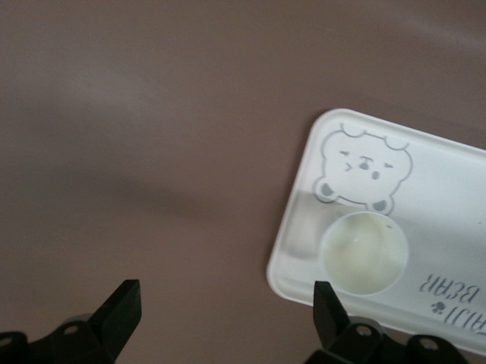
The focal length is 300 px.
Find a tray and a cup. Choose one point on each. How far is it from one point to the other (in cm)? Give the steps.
Tray: pixel (455, 190), depth ≈ 32.7 cm
Cup: pixel (363, 252), depth ≈ 33.5 cm
Offset across the image ≈ 12.3 cm
Depth offset = 33.5 - 32.7 = 0.8 cm
Straight-line distance = √(offset across the image² + depth offset²) = √(12.3² + 0.8²) = 12.3 cm
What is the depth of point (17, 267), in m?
0.35
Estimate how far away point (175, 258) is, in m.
0.35
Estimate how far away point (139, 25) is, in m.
0.32
